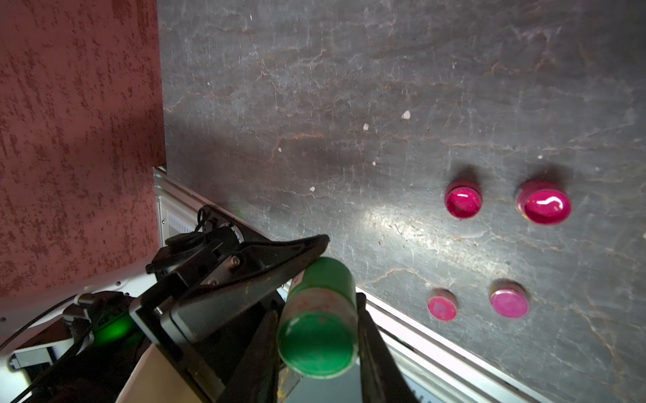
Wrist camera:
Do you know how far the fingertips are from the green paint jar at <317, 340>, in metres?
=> approx 0.011 m
